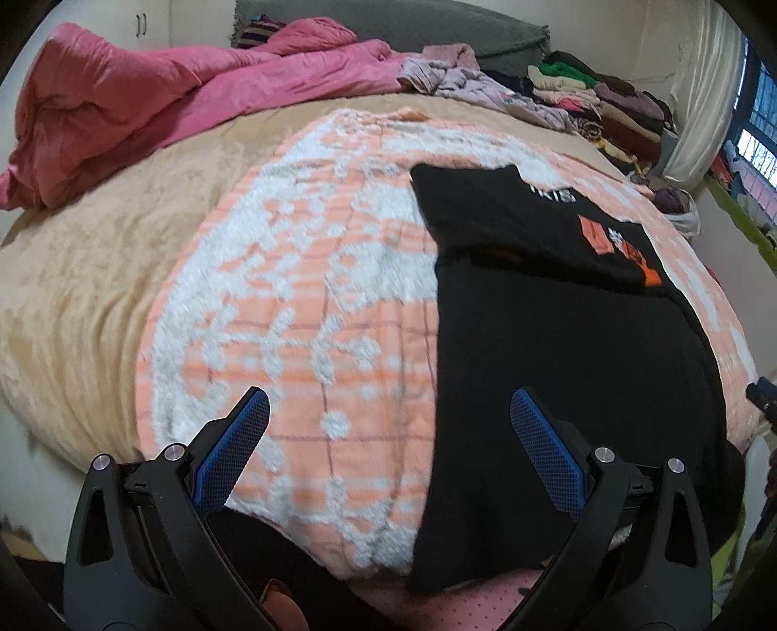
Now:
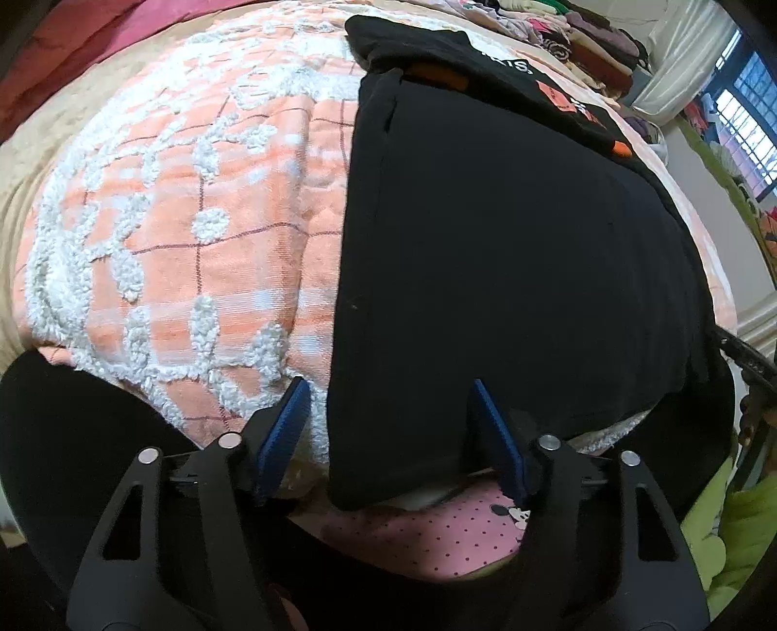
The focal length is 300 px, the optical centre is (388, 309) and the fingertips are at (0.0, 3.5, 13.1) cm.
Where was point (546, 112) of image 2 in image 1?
[586, 273]
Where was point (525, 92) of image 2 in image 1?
[570, 259]
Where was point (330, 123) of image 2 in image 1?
[418, 333]
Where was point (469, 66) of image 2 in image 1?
[524, 246]
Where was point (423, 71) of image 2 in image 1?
[486, 254]
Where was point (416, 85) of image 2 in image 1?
[481, 271]
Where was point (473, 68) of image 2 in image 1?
[527, 247]
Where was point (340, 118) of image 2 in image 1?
[424, 326]
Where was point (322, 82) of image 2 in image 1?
[403, 268]
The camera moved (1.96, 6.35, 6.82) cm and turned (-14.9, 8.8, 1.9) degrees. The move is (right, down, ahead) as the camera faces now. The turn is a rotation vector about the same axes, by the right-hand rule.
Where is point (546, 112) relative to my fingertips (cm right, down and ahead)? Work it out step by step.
In image 1: (586, 273)
Lens distortion: too large to triangulate
Estimated depth ≈ 19.4 cm
Right of the camera ≈ 13.9 cm
Down from the camera ≈ -17.3 cm
Offset = (right, down, depth) − fingertips = (13.9, -17.3, 19.4) − (0.0, 3.5, 13.1) = (13.9, -20.8, 6.3) cm
Between the fingers? no
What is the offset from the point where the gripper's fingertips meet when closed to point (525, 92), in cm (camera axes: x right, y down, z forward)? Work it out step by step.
In image 1: (570, 259)
Lens distortion: too large to triangulate
Estimated depth ≈ 18.5 cm
Right of the camera ≈ 11.6 cm
Down from the camera ≈ -18.5 cm
Offset = (right, down, depth) − fingertips = (11.6, -18.5, 18.5) − (0.0, 3.5, 13.1) = (11.6, -22.0, 5.4) cm
Between the fingers? no
